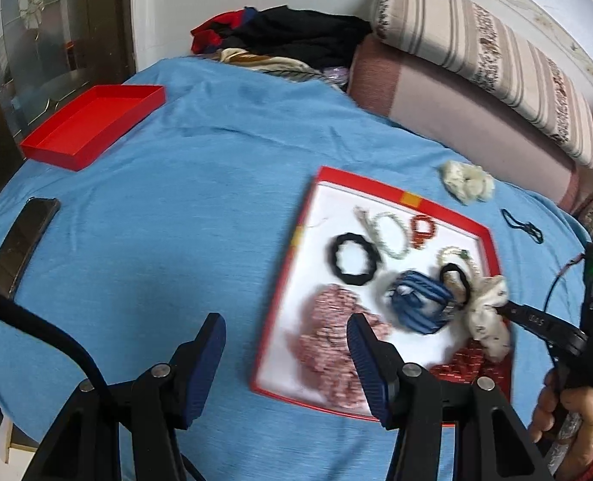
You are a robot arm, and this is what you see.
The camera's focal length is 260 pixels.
### Which sits in front relative to the camera, the red lid seen at column 92, row 124 or pixel column 142, row 66? Tell me briefly.
Closer: the red lid seen at column 92, row 124

### How much farther than the plaid scrunchie seen at column 328, row 340 is pixel column 145, row 45 from the camera? A rough figure will do. Tell me briefly.
Around 53 centimetres deeper.

### What's the length of the vector from the red lid seen at column 92, row 124 to the plaid scrunchie seen at column 328, row 340? A rough figure will do. Answer in a sentence.
My estimate is 54 centimetres.

### depth of pixel column 487, row 221
A rough figure will do. Tell me briefly.
37 centimetres or so.

### If you stretched a string from pixel column 245, row 177 straight to pixel column 199, row 308, how long would it be? A rough figure will do. Tell me briefly.
Somewhere around 17 centimetres.

